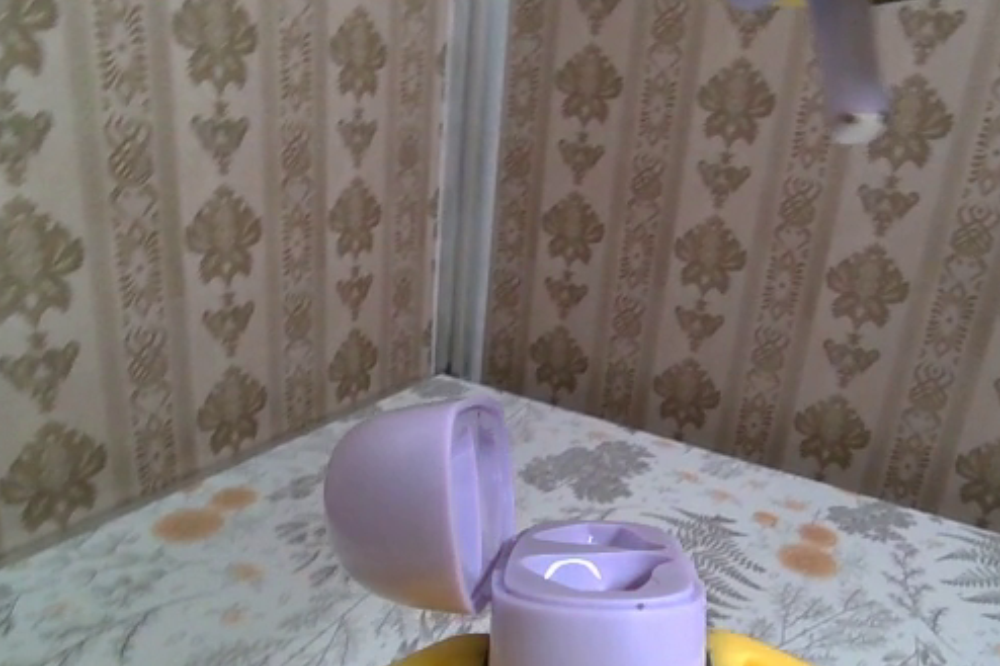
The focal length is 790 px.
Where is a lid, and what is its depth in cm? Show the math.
Location: (418, 476)
Edges: (412, 408), (427, 608)
Size in pixels = sqrt((427 - 412)**2 + (608 - 408)**2) = 201 px
True size ~ 1.9 cm
Distance from the camera = focal length * true size / size in pixels = 790 * 1.9 / 201 = 7.5 cm
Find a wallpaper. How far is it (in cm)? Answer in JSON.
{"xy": [954, 318], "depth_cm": 64.8}
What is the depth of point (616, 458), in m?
0.66
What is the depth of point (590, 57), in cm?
72.5
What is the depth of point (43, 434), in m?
0.48
